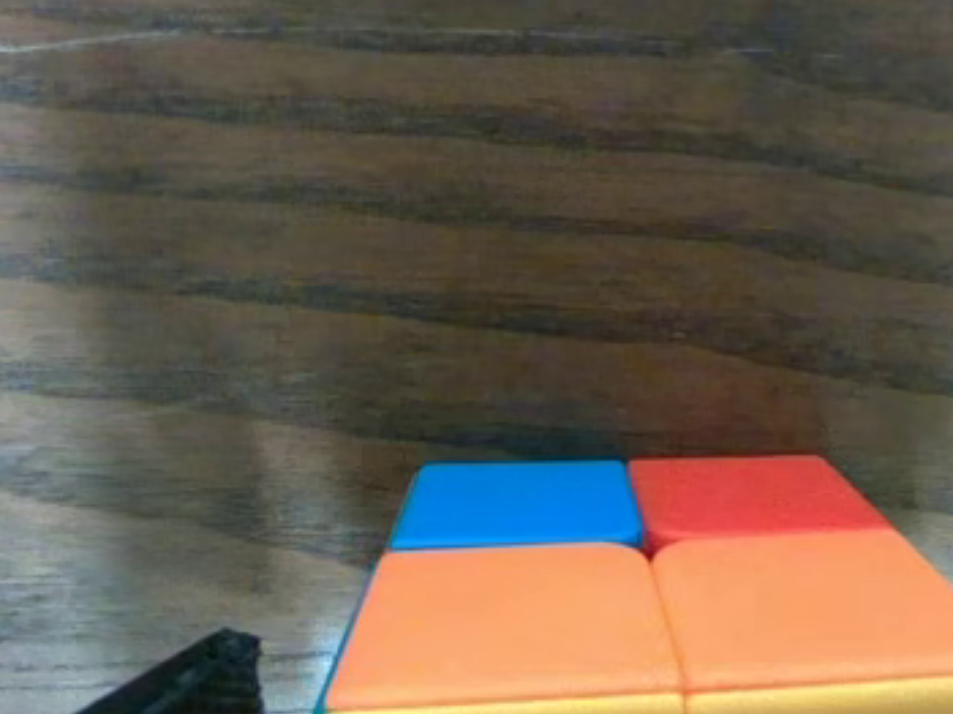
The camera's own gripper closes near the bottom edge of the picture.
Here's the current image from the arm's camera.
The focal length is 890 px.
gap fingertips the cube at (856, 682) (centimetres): 4.2
